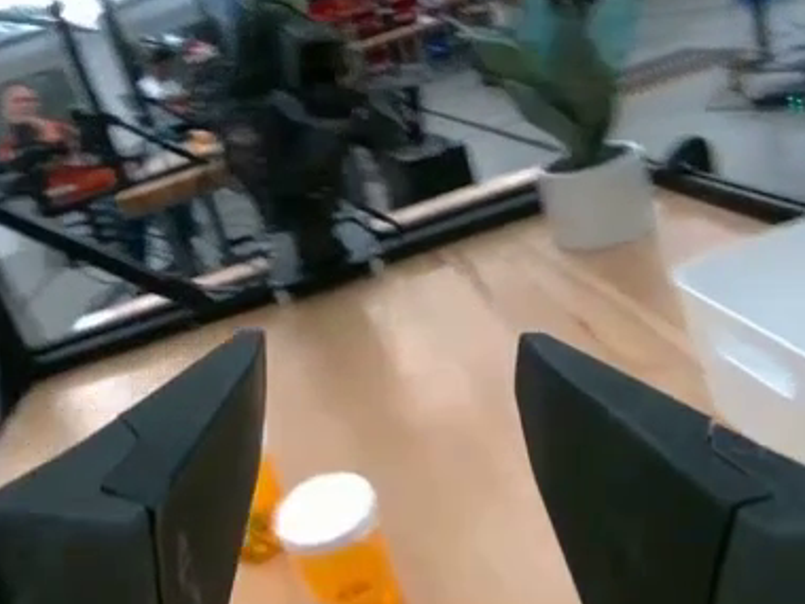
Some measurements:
Distance from the jaw tips to the white cap at pixel (x=327, y=511) along the approach axis?
(A) 0.14 meters (B) 0.29 meters
(A)
does the gripper need to shift right to line up with the white cap at pixel (x=327, y=511)
(A) Yes (B) No
(B)
To aim straight at the white cap at pixel (x=327, y=511), how far up or down in the gripper frame should the gripper travel?
(A) 0.15 meters up (B) 0.15 meters down
(B)
